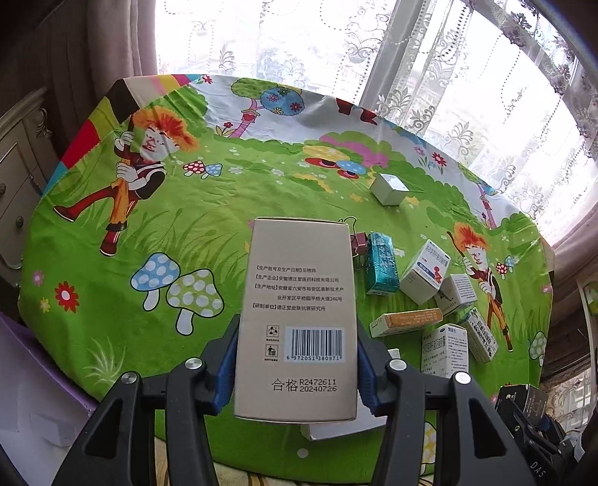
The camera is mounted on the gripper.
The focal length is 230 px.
**Question:** Guess how far the teal box at (381, 267) is from the lens.
**Answer:** 23.5 centimetres.

**Question:** Could you estimate how far the tall beige box at (297, 318) is from the camera?
**Answer:** 9.5 centimetres.

**Question:** Determine whether the green cartoon cloth at (167, 231) is positioned farther from the camera than the lone white box at (389, 188).
**Answer:** No.

**Question:** Camera distance of point (438, 205)?
**Answer:** 39.8 centimetres.

**Question:** does point (317, 313) sit closer to the lens than the orange-striped box at (407, 322) does
**Answer:** Yes.

**Question:** How much more remote from the camera is point (376, 93) than point (307, 262)?
**Answer:** 36.6 centimetres.

**Question:** What depth does the camera see point (197, 121) at?
**Answer:** 36.4 centimetres.

